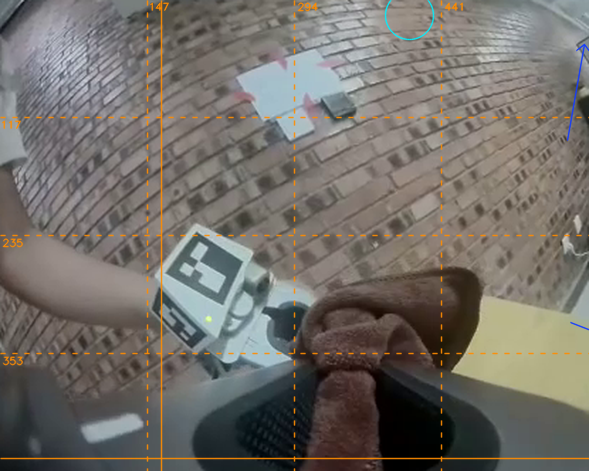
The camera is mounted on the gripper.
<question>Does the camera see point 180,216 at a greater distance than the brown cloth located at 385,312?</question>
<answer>yes</answer>
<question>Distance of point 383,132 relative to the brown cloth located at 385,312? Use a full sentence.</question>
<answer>Measured in 3D, the distance from the brown cloth located at 385,312 to point 383,132 is 69.4 centimeters.</answer>
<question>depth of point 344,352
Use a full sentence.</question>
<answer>The camera is separated from point 344,352 by 9.0 centimeters.</answer>
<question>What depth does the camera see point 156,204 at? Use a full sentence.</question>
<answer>By my estimate, point 156,204 is 63.0 centimeters from the camera.</answer>
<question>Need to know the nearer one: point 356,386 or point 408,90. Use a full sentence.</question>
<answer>Between point 356,386 and point 408,90, the one more in the foreground is point 356,386.</answer>
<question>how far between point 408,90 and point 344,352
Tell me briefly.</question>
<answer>Straight-line distance, point 408,90 to point 344,352: 90.3 centimeters.</answer>
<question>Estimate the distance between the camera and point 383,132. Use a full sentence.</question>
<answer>Point 383,132 lies at roughly 63.0 centimeters from the camera.</answer>
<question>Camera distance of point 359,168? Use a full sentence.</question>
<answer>The camera's distance to point 359,168 comes out to 62.2 centimeters.</answer>
